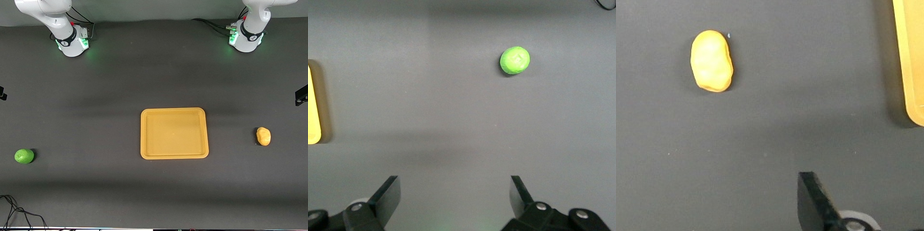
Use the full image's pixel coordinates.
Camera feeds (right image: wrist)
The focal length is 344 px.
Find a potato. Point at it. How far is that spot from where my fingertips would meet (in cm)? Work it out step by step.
Where the fingertips would meet: pixel (699, 195), depth ≈ 16.4 cm
Potato: pixel (711, 60), depth ≈ 49.3 cm
Ahead = object depth - fingertip depth = 49.3 - 16.4 = 32.9 cm
Right of the fingertips ≈ -0.2 cm
Down from the fingertips ≈ -7.0 cm
Distance = √(ahead² + right² + down²) = √(32.9² + (-0.2)² + (-7.0)²) = 33.6 cm
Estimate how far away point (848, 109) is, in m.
0.548
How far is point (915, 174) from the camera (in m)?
0.560
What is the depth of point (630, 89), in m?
0.554
